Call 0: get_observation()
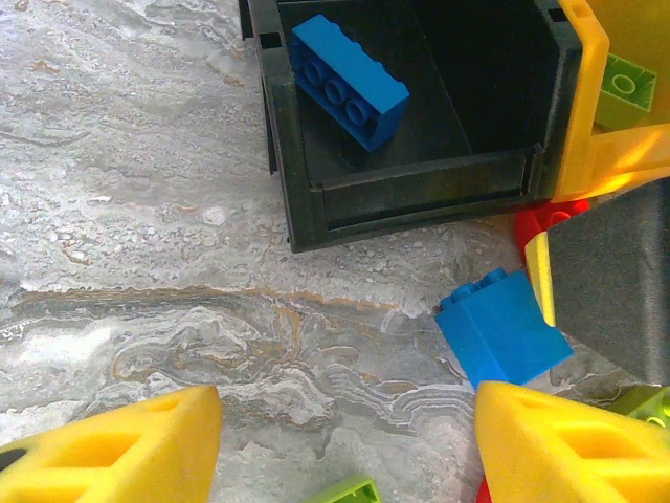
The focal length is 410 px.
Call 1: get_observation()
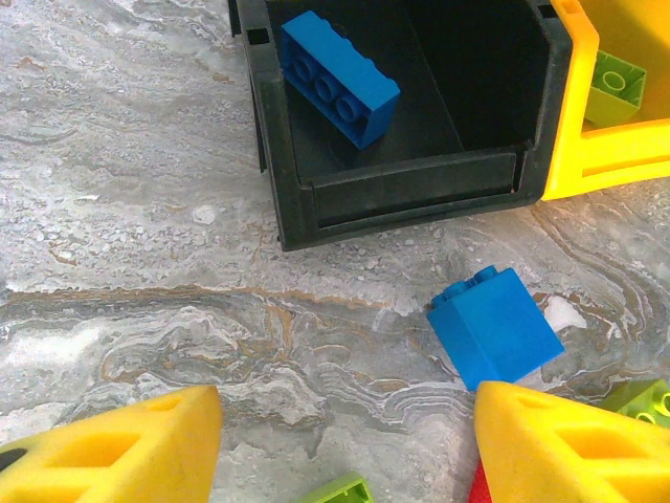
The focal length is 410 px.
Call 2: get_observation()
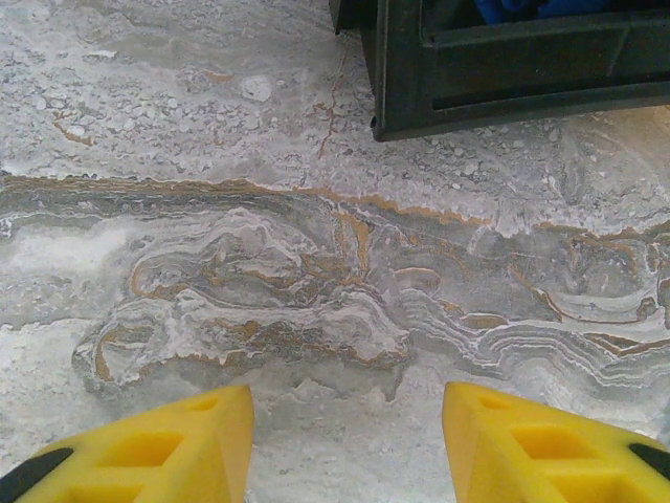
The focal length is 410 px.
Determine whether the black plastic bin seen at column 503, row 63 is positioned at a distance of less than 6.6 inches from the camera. yep
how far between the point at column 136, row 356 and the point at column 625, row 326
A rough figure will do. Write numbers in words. seven inches
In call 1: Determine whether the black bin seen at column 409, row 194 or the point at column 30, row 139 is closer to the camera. the black bin seen at column 409, row 194
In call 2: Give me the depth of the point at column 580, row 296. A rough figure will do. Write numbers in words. six inches
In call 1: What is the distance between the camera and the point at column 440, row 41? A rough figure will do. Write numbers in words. nine inches
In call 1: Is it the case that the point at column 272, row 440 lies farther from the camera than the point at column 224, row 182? nope
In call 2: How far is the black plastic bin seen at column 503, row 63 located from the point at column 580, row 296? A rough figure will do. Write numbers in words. four inches
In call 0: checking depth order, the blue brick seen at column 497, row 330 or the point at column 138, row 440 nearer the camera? the point at column 138, row 440
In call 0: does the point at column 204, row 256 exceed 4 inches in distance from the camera yep
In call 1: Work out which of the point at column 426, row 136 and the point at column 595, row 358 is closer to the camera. the point at column 595, row 358
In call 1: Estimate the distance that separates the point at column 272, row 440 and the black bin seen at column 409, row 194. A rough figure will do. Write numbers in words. four inches
